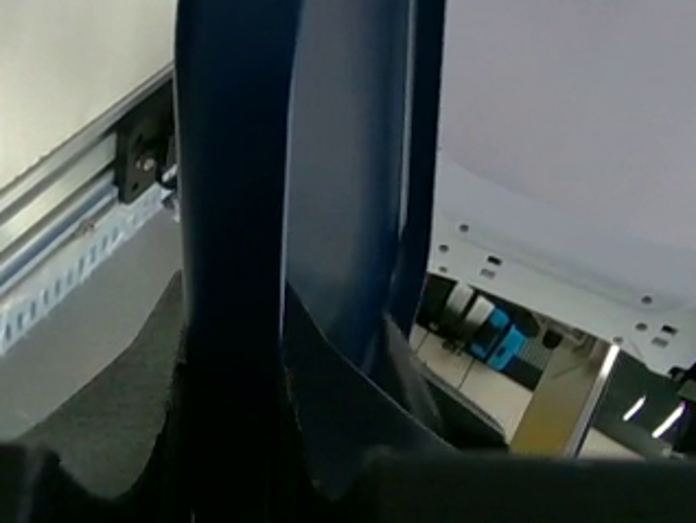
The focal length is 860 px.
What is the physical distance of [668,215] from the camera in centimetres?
83.8

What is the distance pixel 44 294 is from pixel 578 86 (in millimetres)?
514

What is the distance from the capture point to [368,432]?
80 millimetres

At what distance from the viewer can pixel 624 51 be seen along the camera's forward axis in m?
0.753

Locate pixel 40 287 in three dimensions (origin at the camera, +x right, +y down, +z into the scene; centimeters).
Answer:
(-18.2, 1.6, 49.6)

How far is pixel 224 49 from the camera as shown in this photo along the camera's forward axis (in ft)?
0.279

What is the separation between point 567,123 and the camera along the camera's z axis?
82.1cm

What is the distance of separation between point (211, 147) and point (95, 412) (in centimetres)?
2.9

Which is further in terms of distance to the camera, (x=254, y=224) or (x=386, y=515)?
(x=254, y=224)

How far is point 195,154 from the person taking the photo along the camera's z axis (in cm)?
9.0

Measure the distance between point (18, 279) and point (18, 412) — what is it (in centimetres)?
14.4

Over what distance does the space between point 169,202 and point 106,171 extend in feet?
0.385

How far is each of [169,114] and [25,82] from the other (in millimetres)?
144

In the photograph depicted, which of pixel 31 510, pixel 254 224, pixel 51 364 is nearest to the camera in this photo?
pixel 31 510

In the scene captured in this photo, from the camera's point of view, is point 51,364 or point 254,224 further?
point 51,364

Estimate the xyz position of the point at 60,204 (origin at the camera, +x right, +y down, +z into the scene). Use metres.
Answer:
(-0.161, -0.032, 0.466)

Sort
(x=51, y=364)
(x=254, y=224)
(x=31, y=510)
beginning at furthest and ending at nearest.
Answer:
(x=51, y=364)
(x=254, y=224)
(x=31, y=510)

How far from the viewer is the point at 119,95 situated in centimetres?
46.2

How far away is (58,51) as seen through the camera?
383 mm

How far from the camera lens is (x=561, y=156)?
2.773 feet

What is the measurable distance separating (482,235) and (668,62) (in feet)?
1.092

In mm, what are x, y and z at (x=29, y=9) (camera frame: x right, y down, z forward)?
(-136, -107, 346)
